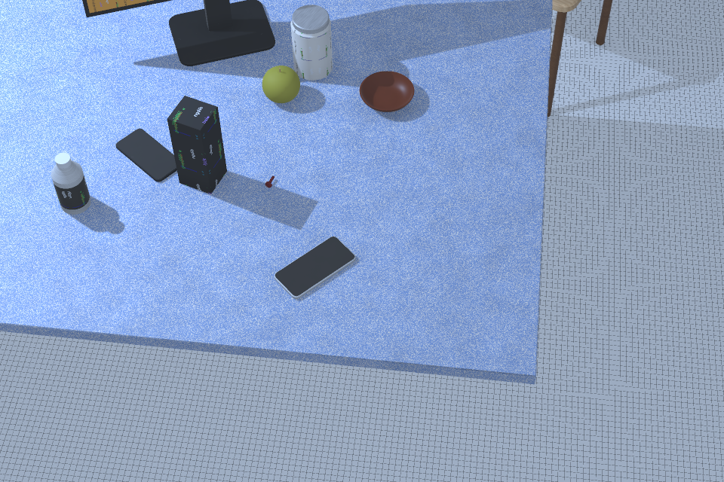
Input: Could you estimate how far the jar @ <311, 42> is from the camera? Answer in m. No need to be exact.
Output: 2.6 m
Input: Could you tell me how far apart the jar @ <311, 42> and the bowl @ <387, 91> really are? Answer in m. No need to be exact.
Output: 0.2 m
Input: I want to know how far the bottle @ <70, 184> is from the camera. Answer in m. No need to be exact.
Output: 2.4 m
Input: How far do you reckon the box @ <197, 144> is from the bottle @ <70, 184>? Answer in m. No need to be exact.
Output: 0.3 m
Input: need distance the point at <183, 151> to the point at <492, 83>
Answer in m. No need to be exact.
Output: 0.7 m
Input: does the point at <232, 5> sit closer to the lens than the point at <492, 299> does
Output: no
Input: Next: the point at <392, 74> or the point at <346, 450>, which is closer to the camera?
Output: the point at <392, 74>
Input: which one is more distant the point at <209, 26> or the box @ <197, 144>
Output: the point at <209, 26>
